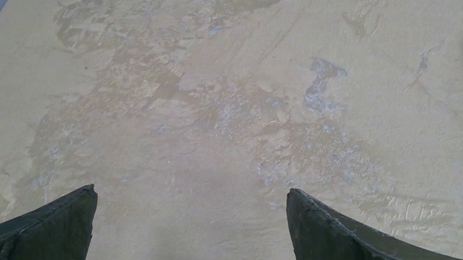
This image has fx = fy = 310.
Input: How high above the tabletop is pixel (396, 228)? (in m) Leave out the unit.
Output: 0.000
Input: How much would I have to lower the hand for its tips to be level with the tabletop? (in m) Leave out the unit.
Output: 0.080
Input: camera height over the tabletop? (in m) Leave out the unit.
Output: 0.222
